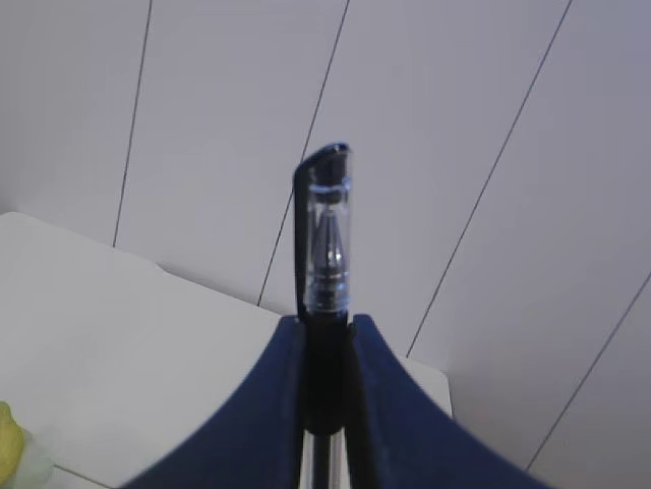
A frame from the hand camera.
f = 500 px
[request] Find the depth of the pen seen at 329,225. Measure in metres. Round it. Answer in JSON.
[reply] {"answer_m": 0.11}
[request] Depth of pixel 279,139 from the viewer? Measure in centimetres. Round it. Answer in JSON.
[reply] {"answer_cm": 111}
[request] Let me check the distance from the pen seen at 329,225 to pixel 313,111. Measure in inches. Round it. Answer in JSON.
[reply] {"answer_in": 39}
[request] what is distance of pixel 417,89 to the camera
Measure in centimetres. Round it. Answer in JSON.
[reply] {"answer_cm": 99}
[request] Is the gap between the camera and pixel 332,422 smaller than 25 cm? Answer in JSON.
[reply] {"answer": true}
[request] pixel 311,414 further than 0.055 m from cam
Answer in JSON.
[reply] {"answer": true}
